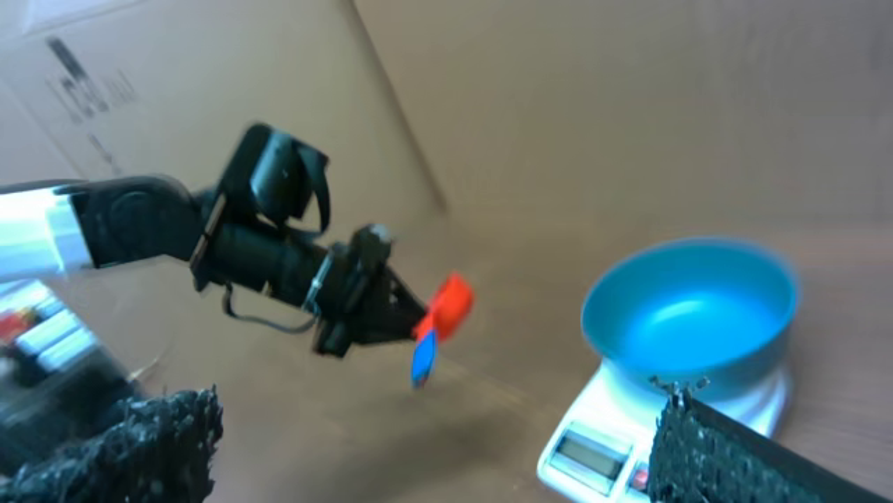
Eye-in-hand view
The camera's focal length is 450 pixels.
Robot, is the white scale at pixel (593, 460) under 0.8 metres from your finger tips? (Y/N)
Y.

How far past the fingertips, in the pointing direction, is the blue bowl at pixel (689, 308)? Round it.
Roughly 31 centimetres ahead of the tips.

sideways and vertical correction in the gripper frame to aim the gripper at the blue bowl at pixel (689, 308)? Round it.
It's 24 centimetres to the right and 17 centimetres down.

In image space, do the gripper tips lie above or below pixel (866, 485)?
In the camera image, the gripper tips are above pixel (866, 485).

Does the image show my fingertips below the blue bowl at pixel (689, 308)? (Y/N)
Y.

